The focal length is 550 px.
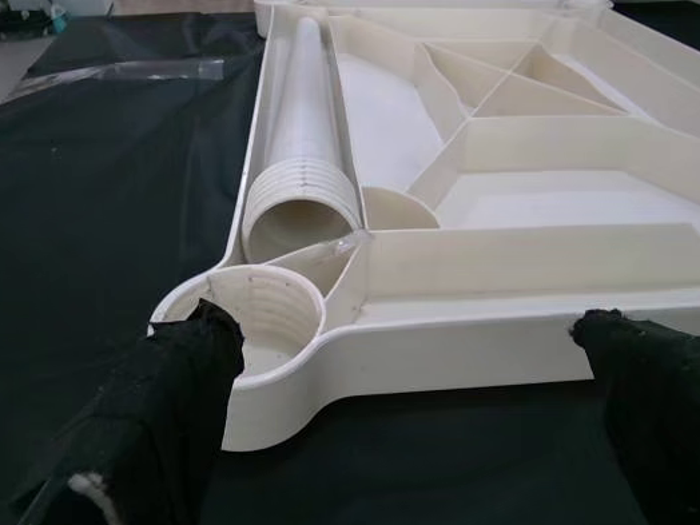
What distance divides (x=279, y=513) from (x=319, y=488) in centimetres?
1.3

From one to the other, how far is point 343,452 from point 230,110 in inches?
11.53

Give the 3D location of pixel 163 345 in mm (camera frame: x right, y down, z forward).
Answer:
(-28, 12, 82)

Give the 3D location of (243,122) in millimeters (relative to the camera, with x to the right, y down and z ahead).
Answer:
(-73, -96, 378)

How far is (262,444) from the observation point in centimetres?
17.0

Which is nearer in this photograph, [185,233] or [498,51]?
[185,233]

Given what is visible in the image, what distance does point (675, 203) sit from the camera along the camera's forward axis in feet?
0.931

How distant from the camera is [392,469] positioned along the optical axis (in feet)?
0.549

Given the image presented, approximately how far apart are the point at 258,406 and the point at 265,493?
2.7 cm

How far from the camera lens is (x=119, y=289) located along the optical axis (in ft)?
0.773

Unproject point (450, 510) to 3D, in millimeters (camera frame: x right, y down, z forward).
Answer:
(29, 72, 156)

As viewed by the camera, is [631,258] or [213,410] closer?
[213,410]

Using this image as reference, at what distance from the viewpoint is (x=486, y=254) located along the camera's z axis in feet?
0.694

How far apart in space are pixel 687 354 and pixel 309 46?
39.3 cm

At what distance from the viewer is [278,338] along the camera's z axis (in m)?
0.197

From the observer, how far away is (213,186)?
307 millimetres

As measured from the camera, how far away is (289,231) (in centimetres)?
22.0

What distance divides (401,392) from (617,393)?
0.112 meters

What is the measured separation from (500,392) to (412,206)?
0.086 m

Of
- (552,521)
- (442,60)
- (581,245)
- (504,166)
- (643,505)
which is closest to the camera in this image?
(643,505)

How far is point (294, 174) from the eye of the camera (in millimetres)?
214

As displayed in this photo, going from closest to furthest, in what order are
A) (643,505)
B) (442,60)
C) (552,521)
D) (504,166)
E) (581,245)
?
1. (643,505)
2. (552,521)
3. (581,245)
4. (504,166)
5. (442,60)

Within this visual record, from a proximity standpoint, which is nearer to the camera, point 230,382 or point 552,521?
point 230,382
